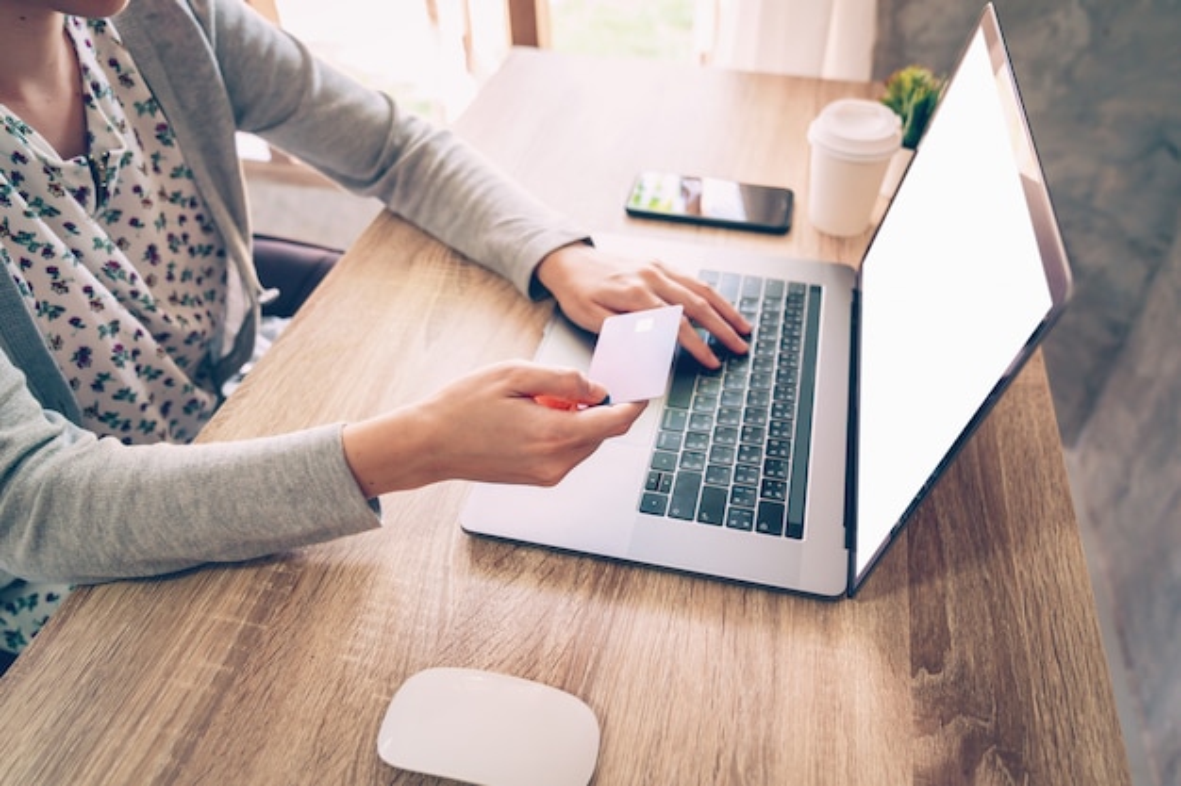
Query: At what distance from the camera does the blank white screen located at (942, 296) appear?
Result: 23.3in
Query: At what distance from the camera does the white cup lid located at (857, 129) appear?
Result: 33.0in
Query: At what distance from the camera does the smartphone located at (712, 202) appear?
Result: 35.6in
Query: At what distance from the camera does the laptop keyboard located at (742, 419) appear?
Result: 27.9in
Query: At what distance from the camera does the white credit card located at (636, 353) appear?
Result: 27.4in
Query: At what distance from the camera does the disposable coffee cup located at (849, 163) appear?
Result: 32.6in
